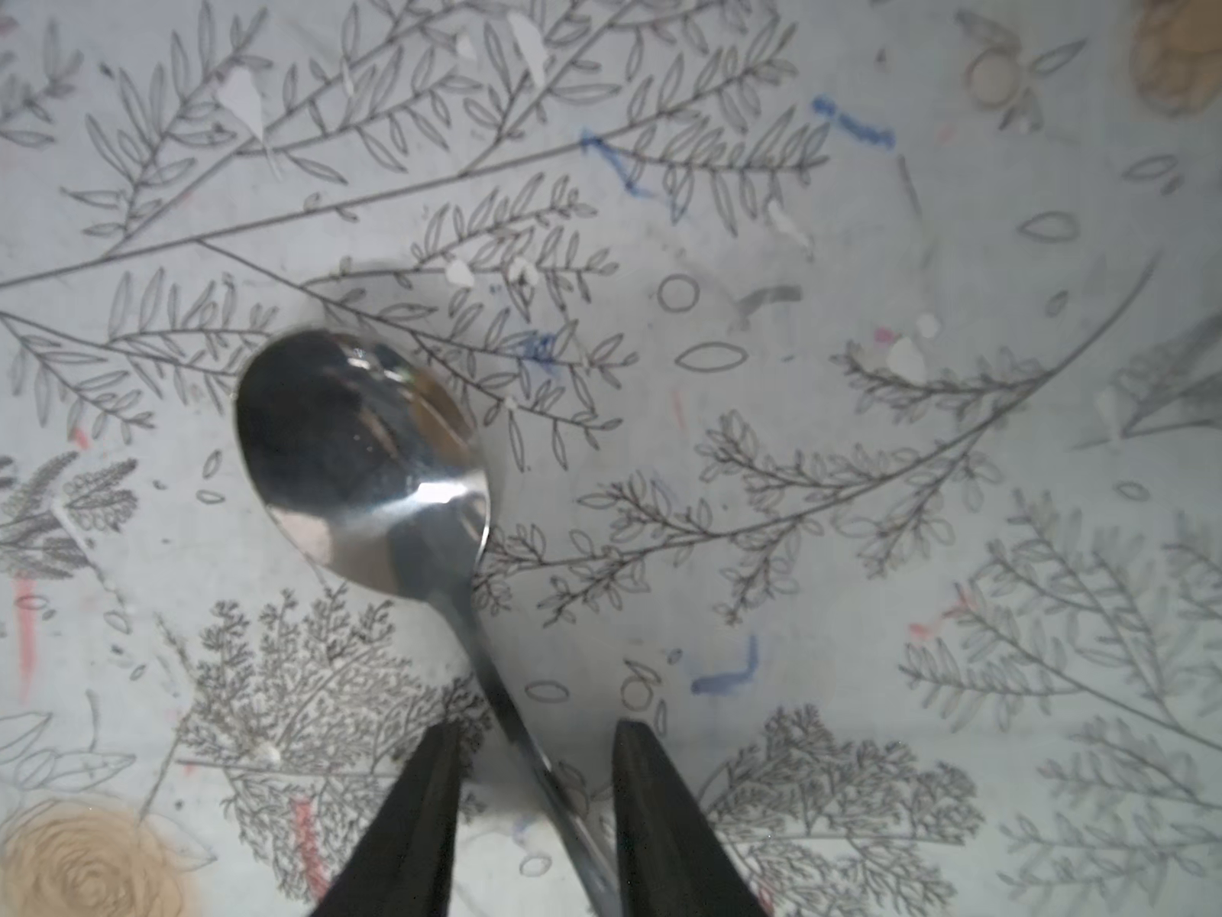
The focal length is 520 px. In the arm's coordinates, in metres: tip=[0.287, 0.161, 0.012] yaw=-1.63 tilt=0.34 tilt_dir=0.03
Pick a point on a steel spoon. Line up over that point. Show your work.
Steel spoon: pixel (352, 501)
Spot straight below the gripper: (539, 745)
Gap right in the picture ≈ -0.031 m
Gap up in the picture ≈ 0.045 m
Picture right, in the arm's axes = (cos(yaw), sin(yaw)) = (cos(-1.63), sin(-1.63)) = (-0.059, -0.998)
Picture up, in the arm's axes = (-sin(yaw), cos(yaw)) = (0.998, -0.059)
Move = gap right × picture right + gap up × picture up = -0.031 × (-0.059, -0.998) + 0.045 × (0.998, -0.059) = (0.047, 0.028) m
Goal = tip + move = (0.287, 0.161) + (0.047, 0.028) = (0.334, 0.189) m
Length of the move = √(0.047² + 0.028²) = 0.055 m
Already lined up (within 0.02 m)? 0.055 ≥ 0.02, so no
